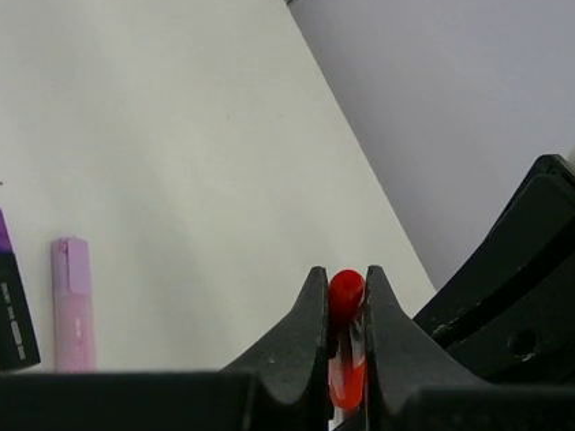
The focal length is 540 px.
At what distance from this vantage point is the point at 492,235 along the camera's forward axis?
7.15 inches

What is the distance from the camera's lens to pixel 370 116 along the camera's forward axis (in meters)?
0.91

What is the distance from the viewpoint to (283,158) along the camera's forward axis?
0.67 metres

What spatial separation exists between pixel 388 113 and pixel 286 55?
20.0cm

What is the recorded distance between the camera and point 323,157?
0.74 metres

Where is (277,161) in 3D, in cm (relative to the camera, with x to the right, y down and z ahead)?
(-1.0, -6.5, 65.7)

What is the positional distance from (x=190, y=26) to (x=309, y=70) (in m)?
0.24

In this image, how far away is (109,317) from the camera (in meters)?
0.40

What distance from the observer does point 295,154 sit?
0.69 metres

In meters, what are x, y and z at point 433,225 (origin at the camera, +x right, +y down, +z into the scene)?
(0.240, 0.017, 0.859)

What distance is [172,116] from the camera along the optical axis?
1.831 feet

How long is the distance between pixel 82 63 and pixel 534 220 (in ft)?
1.47

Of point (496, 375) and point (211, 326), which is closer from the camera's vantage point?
point (496, 375)

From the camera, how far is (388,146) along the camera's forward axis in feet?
2.93

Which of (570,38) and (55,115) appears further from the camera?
(570,38)

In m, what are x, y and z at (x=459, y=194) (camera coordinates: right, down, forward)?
(0.274, -0.034, 0.828)

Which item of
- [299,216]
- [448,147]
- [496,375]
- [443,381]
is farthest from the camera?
[448,147]

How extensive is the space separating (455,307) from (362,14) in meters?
0.81

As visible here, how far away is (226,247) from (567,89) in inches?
21.27

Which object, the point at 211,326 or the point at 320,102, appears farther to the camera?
the point at 320,102

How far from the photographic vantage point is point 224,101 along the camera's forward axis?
0.64 m

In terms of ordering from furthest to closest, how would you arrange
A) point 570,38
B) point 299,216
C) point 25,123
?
point 570,38
point 299,216
point 25,123

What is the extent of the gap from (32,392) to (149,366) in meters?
0.39
